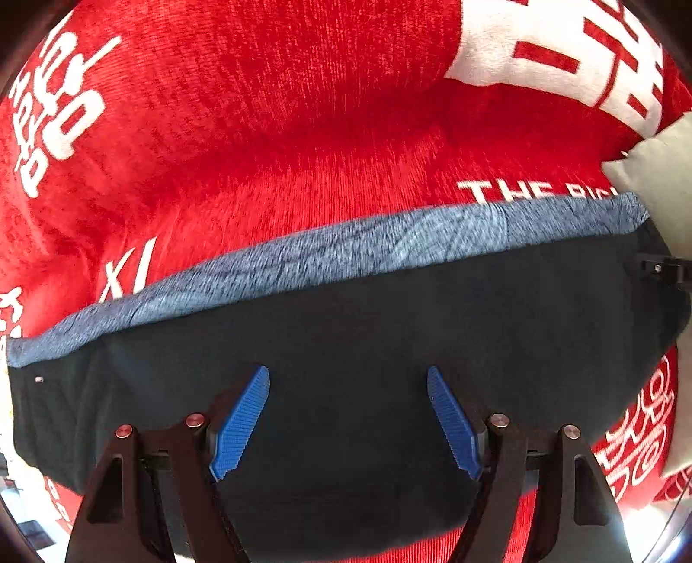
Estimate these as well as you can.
[request] Find the distance between pixel (540,383) and the camera. Use centimetres. No need to be exact. Don't use digits.
[reply] Eleven centimetres.
[request] Say the depth of pixel (494,431). Use centimetres. No need to be exact. Don't use digits.
[reply] Six centimetres.
[request] Point to the red blanket.
[reply] (303,152)
